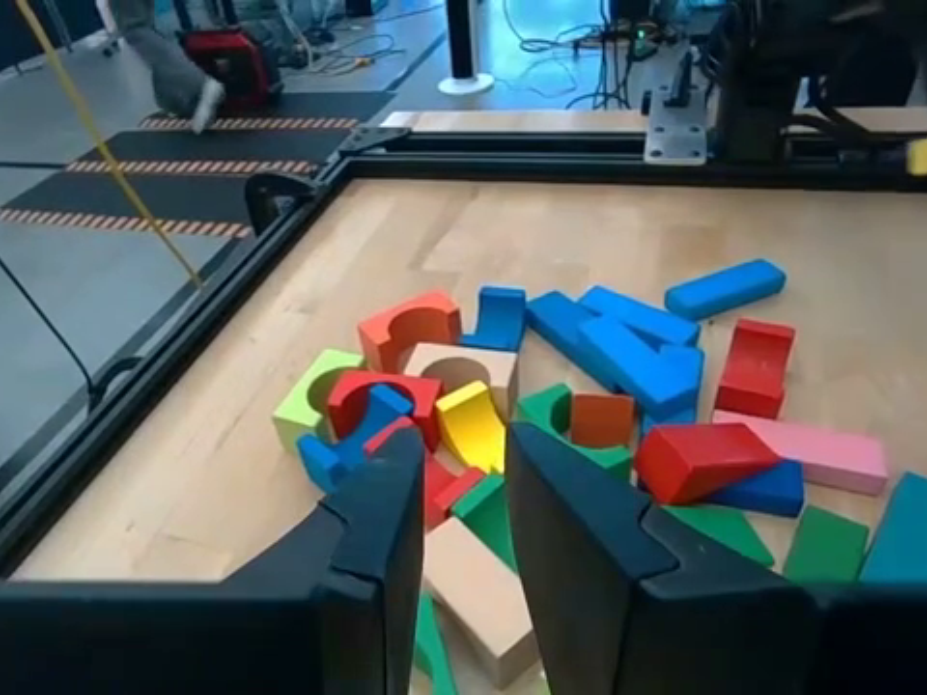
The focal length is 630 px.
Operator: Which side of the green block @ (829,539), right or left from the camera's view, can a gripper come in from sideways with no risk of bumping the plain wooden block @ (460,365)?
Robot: right
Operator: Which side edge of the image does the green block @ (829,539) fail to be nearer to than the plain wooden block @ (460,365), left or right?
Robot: left
